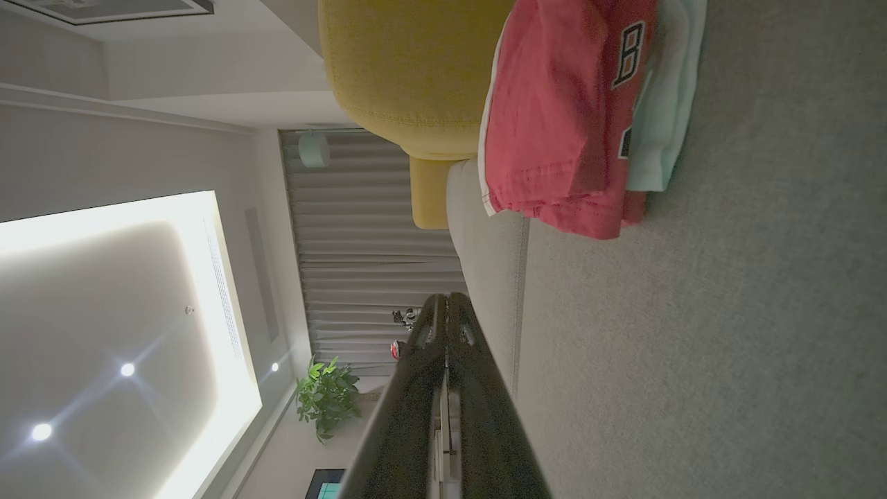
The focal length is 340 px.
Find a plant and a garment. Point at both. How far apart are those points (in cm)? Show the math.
Plant: pixel (328, 390), depth ≈ 361.1 cm
Garment: pixel (669, 73), depth ≈ 14.8 cm
Offset in the image plane ≈ 186.0 cm
Depth offset = 361.1 - 14.8 = 346.3 cm
Total distance = √(offset in the image plane² + depth offset²) = √(186.0² + 346.3²) = 393.1 cm
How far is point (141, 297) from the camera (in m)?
2.129
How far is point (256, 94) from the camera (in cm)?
175.7
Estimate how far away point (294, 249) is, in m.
3.880
